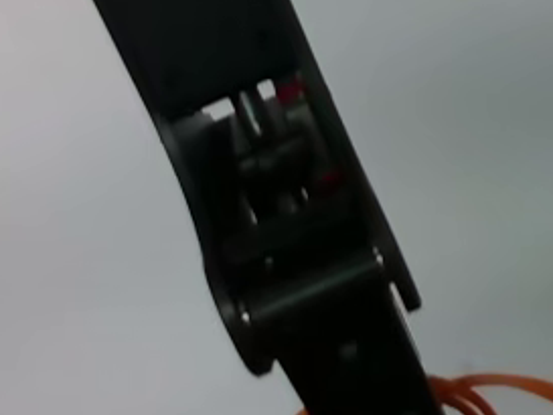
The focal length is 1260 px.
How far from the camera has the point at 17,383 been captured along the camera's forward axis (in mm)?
368

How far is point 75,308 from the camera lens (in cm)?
37.1

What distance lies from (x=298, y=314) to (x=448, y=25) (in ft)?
0.800

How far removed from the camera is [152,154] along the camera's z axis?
378 mm

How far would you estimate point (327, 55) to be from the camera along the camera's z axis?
1.256 feet

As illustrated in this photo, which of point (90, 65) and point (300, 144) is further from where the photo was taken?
point (90, 65)

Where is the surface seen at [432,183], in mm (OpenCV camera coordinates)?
(46, -7, 371)

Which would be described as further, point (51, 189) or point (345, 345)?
point (51, 189)

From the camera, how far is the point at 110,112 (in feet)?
1.255

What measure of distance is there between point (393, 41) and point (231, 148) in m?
0.232

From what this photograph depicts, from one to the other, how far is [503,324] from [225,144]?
219 mm

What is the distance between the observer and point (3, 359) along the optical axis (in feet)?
1.215

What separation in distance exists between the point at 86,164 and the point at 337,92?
79 mm

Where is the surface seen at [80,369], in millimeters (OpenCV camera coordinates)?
(-57, 47, 367)

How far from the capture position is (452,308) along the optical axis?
0.362m

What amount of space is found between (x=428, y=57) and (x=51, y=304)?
0.135 meters

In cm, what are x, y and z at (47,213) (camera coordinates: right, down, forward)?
(-6.9, 0.2, 37.8)

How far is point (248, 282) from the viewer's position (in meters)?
0.152

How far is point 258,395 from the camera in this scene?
360mm

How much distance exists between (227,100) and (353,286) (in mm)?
30
